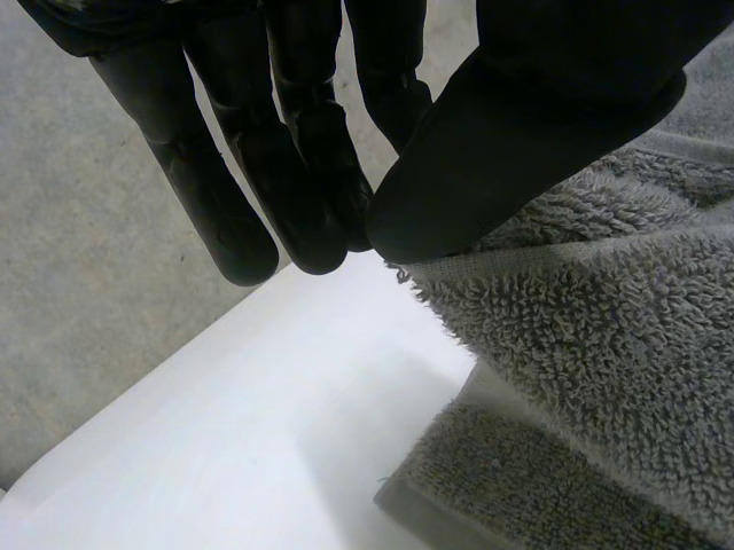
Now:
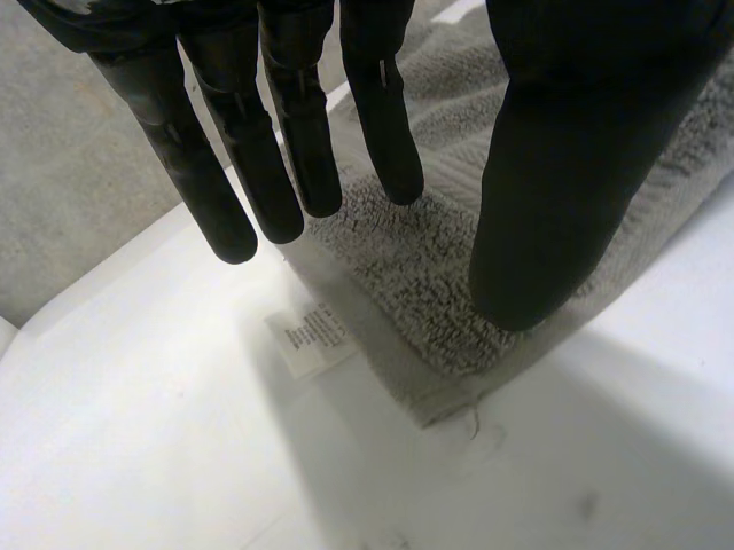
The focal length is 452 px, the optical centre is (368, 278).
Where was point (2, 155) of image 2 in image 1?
[7, 330]
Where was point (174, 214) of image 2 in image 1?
[160, 373]
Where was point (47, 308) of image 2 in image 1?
[35, 470]
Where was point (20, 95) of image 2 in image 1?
[27, 279]
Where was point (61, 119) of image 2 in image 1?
[62, 295]
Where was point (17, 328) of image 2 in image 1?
[5, 490]
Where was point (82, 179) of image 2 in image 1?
[77, 345]
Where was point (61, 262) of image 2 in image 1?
[52, 422]
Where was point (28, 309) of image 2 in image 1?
[16, 469]
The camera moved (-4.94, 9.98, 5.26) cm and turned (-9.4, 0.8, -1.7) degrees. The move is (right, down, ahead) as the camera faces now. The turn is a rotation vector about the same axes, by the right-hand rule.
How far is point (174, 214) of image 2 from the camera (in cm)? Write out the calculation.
Same point in image 1: (160, 373)
Lens distortion: small
Without the rotation = (160, 373) rotated by (9.4, -0.8, 1.7) degrees = (155, 292)
Parallax in y = 292 - 214 = 78 px
Pixels from centre = 292 - 278 = 14 px
Depth = (focal length · move down - pixels from centre · move ahead) / parallax = (452 · 9.98 - 14 · 5.26) / 78 = (4510.96 - 73.64) / 78 = 4437.32 / 78 = 56.9 cm
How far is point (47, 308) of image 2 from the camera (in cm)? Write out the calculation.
Same point in image 1: (35, 470)
Lens distortion: small
Without the rotation = (35, 470) rotated by (9.4, -0.8, 1.7) degrees = (39, 380)
Parallax in y = 380 - 308 = 72 px
Pixels from centre = 380 - 278 = 102 px
Depth = (focal length · move down - pixels from centre · move ahead) / parallax = (452 · 9.98 - 102 · 5.26) / 72 = (4510.96 - 536.52) / 72 = 3974.44 / 72 = 55.2 cm
